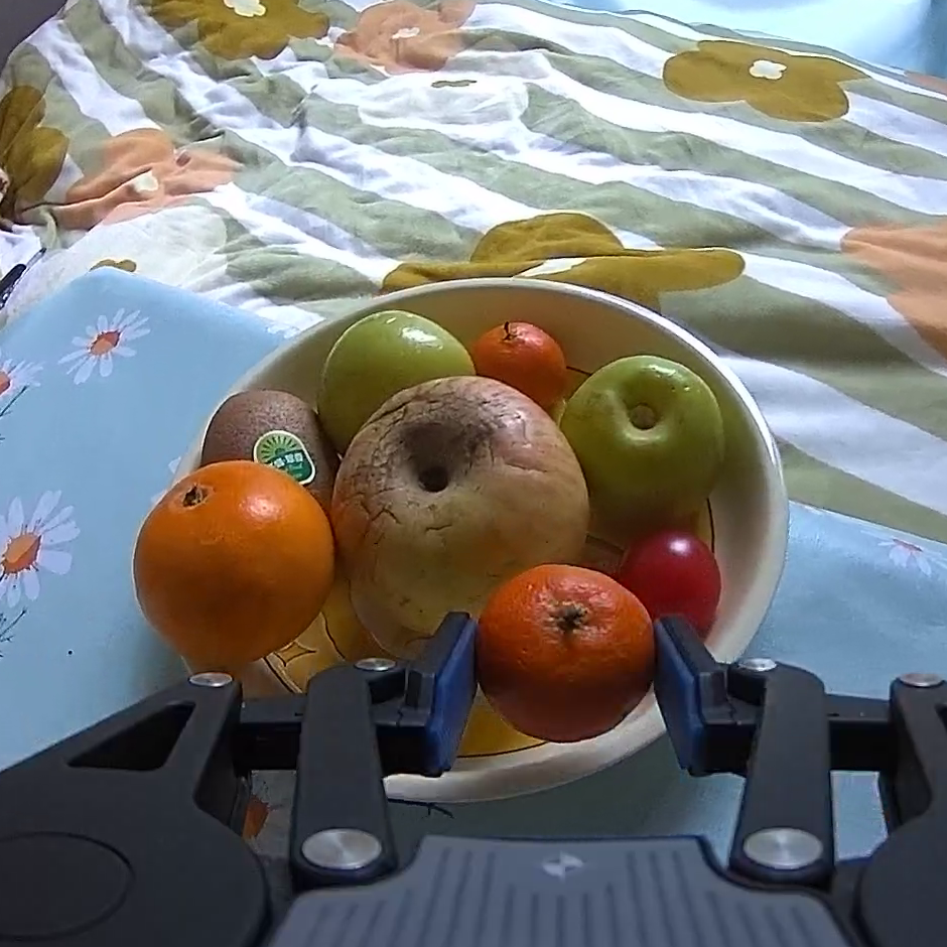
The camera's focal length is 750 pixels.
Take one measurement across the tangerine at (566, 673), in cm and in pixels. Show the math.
True size ≈ 3.3 cm
Opposite edges: (566, 565), (566, 742)
Size in the image = 742 - 565 = 177 px
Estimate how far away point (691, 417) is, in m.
0.218
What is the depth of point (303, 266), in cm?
66.0
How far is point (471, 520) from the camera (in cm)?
18.0
